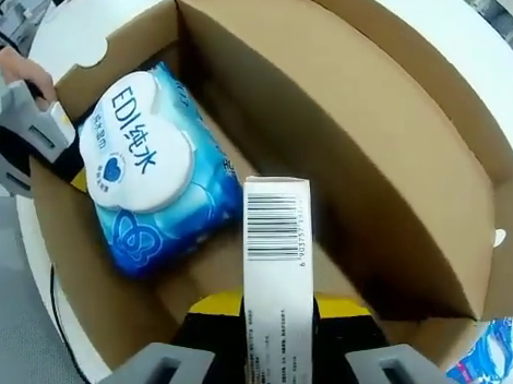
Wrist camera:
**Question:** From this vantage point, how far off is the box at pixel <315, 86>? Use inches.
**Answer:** approximately 3.7 in

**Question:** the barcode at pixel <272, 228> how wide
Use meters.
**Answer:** approximately 0.023 m

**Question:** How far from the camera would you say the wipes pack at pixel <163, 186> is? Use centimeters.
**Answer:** approximately 10.9 cm

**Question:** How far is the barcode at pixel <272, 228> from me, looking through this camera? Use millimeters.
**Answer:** approximately 97 mm

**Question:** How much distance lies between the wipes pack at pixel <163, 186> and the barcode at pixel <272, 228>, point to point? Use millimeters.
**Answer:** approximately 60 mm

